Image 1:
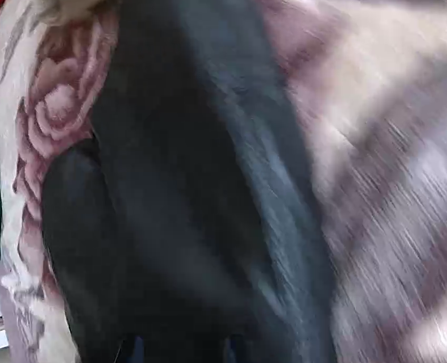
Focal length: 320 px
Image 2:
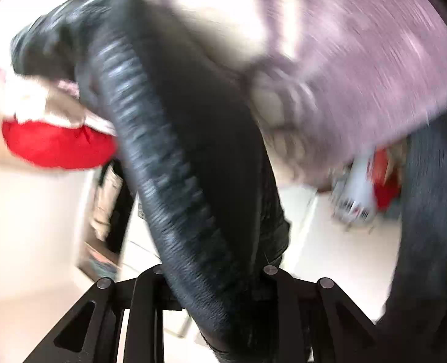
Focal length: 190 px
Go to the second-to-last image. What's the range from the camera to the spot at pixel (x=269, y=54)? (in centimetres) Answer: 13.9
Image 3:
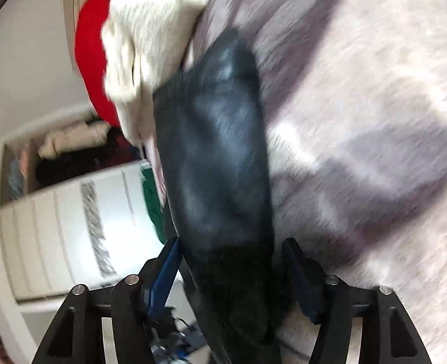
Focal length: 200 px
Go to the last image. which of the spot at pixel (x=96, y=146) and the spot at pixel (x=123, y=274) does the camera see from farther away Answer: spot at pixel (x=96, y=146)
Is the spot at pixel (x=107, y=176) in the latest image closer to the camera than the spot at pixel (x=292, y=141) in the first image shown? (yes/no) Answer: no
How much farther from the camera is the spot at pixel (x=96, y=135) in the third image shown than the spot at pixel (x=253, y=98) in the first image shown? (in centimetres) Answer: 147.1
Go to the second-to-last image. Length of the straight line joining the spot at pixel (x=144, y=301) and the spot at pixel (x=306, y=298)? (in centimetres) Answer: 7.1
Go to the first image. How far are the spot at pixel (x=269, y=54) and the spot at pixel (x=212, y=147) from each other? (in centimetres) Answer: 5.2
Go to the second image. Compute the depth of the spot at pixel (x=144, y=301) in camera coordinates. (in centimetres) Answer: 6.0
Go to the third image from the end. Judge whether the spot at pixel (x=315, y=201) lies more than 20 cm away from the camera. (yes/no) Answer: no
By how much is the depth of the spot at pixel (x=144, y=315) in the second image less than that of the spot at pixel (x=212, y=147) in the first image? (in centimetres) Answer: 8.3
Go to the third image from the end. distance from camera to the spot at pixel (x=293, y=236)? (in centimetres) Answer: 12.3
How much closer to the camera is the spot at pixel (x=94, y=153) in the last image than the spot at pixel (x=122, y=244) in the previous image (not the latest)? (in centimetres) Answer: 54.1
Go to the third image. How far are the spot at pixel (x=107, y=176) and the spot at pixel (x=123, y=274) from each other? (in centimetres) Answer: 88.6
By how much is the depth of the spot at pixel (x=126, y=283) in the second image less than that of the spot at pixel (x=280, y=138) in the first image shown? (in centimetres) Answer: 5.8
